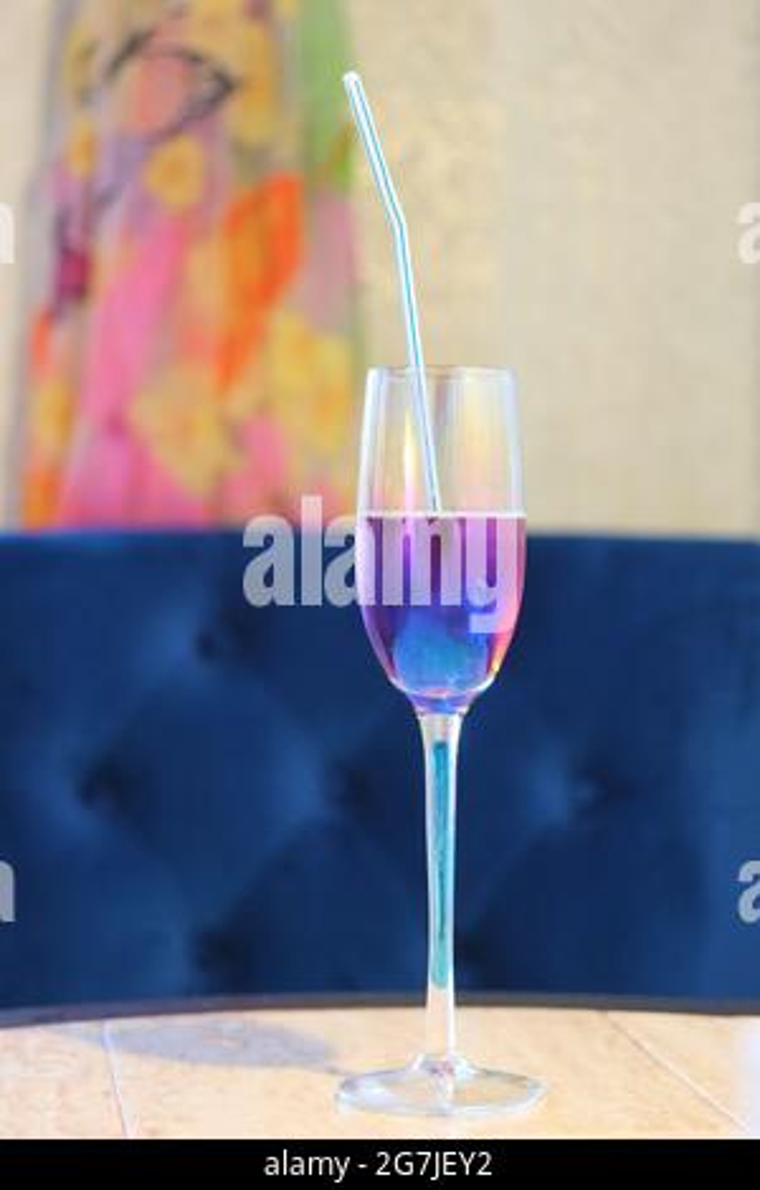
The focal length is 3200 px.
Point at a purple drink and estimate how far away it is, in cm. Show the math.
Location: (442, 601)
Edge pixels: (439, 517), (442, 712)
Size in pixels = √((442 - 439)² + (712 - 517)²) = 195 px
Actual size ≈ 6.4 cm
Depth = focal length × actual size / size in pixels = 3200 × 6.4 / 195 = 105.0 cm
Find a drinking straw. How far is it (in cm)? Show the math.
Location: (404, 274)
Edge pixels: (353, 72), (439, 507)
Size in pixels = √((439 - 353)² + (507 - 72)²) = 443 px
Actual size ≈ 14.9 cm
Depth = focal length × actual size / size in pixels = 3200 × 14.9 / 443 = 107.6 cm
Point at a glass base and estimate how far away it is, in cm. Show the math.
Location: (439, 1089)
Edge pixels: (338, 1089), (543, 1089)
Size in pixels = 543 - 338 = 205 px
Actual size ≈ 6.5 cm
Depth = focal length × actual size / size in pixels = 3200 × 6.5 / 205 = 101.5 cm
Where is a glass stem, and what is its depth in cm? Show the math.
Location: (442, 877)
Edge pixels: (439, 1057), (442, 715)
Size in pixels = √((442 - 439)² + (1057 - 715)²) = 342 px
Actual size ≈ 11.1 cm
Depth = focal length × actual size / size in pixels = 3200 × 11.1 / 342 = 103.9 cm
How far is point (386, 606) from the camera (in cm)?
104.4
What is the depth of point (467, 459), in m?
1.044
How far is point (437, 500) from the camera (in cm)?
104.2
